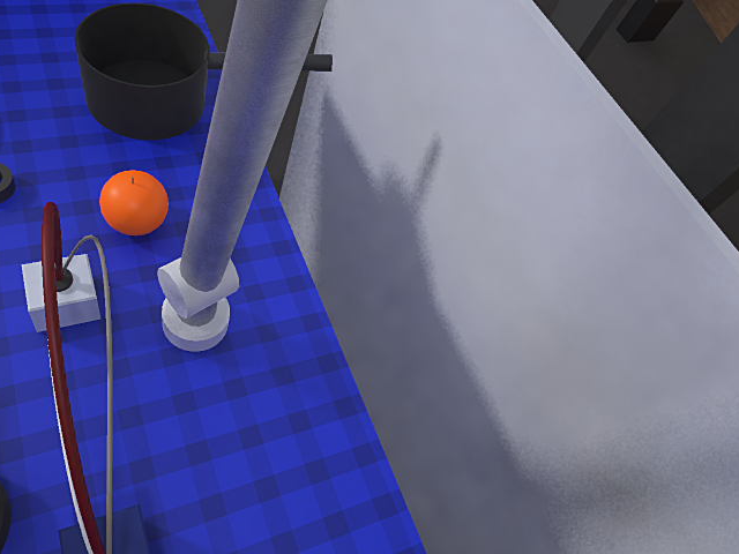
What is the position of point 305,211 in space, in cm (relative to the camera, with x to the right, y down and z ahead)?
(-16.6, -16.7, 149.6)

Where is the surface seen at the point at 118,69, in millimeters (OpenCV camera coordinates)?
(-371, -306, 841)

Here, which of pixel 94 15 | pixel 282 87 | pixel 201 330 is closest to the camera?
pixel 282 87

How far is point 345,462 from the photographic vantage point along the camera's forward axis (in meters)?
0.632

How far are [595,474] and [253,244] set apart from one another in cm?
52.7

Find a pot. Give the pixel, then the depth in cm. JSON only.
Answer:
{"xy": [149, 59], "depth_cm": 86.7}

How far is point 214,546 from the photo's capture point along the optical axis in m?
0.552

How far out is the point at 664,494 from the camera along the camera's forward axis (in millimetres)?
681

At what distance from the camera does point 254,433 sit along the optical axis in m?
0.620

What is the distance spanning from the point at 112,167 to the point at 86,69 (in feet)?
0.408

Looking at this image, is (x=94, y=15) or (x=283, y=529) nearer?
(x=283, y=529)

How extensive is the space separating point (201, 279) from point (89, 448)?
0.680ft

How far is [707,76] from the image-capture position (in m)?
1.781

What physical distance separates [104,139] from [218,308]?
1.044 ft

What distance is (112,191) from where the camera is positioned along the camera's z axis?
0.653 metres

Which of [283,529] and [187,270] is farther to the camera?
[283,529]

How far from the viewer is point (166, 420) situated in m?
0.600

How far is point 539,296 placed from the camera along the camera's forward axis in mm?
795
